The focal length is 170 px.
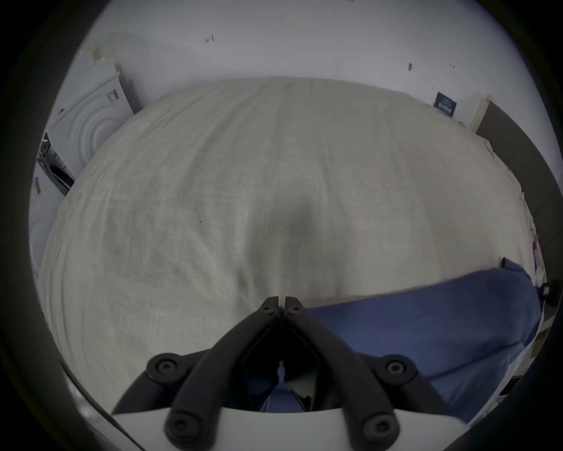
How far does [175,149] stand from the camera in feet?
0.758

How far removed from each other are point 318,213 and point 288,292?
7.8 cm

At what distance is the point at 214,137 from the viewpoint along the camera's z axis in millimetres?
235

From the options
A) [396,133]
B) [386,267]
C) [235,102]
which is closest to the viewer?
[386,267]

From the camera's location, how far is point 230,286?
0.420 ft

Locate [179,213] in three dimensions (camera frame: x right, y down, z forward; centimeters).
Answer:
(-11.5, -1.4, 16.3)

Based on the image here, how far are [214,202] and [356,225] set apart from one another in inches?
5.79

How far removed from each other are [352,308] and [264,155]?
0.637 ft

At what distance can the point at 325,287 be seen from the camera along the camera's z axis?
12.6 centimetres

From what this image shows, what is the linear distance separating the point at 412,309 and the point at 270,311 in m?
0.127

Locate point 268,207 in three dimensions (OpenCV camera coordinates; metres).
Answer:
(-0.013, -0.018, 0.162)

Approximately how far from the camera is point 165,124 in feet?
1.028

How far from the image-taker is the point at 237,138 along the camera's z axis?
0.742ft

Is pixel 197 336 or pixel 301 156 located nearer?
pixel 197 336

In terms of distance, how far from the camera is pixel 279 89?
38.4 cm

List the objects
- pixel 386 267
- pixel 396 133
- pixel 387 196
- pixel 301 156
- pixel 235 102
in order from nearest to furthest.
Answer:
pixel 386 267, pixel 387 196, pixel 301 156, pixel 396 133, pixel 235 102

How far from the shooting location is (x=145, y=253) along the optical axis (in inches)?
5.59

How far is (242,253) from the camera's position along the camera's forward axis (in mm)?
141

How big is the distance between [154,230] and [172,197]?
47 mm

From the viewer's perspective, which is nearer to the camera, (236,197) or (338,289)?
(338,289)

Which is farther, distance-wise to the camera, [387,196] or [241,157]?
[241,157]

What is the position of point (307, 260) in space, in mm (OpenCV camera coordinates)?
(21, 29, 137)

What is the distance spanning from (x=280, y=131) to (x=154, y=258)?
24.1 cm
